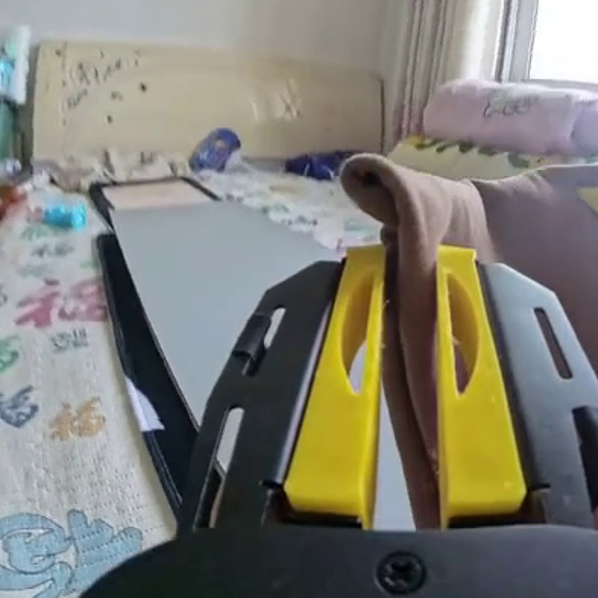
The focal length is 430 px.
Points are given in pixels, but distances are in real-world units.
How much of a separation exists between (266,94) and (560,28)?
1860 millimetres

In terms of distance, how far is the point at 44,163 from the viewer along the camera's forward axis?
2004 mm

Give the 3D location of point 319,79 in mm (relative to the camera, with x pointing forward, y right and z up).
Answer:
(2640, 86, 1464)

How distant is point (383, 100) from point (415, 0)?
2.580ft

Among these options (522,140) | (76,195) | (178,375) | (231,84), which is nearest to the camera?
(178,375)

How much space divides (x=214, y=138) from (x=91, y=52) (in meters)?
0.89

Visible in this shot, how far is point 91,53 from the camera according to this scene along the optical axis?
205.7 cm

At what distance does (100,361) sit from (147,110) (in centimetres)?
206.0

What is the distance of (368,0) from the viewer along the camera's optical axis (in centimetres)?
256.2

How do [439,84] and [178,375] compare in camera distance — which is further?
[439,84]

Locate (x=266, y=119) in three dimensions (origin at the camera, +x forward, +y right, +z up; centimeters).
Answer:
(256.5, -24.2, 111.7)

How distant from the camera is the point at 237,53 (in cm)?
238.6

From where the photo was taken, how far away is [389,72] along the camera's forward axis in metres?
2.68

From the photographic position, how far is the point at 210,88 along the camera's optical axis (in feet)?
7.79

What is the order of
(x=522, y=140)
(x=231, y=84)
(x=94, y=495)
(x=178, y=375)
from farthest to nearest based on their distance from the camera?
(x=231, y=84)
(x=522, y=140)
(x=178, y=375)
(x=94, y=495)

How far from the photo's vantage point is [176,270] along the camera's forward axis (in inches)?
38.91

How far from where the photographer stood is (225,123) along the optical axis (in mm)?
2466

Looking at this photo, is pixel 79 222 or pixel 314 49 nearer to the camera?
pixel 79 222

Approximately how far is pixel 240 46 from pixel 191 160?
31.78 inches

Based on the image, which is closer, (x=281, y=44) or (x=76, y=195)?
(x=76, y=195)

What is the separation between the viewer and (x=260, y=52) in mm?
2470

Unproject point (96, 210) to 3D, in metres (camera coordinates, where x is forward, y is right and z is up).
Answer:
(1.538, -0.781, 0.306)

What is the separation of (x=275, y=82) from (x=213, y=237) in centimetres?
175.0
